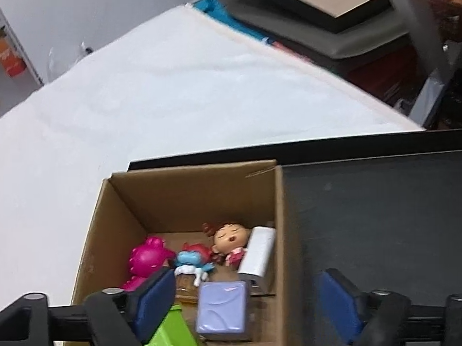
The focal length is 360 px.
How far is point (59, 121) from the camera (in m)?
0.56
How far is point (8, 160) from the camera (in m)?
0.53
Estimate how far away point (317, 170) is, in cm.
38.1
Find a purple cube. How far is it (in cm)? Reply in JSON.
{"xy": [221, 317], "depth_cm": 26.3}
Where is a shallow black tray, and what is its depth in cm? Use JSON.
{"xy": [413, 214], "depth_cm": 32.9}
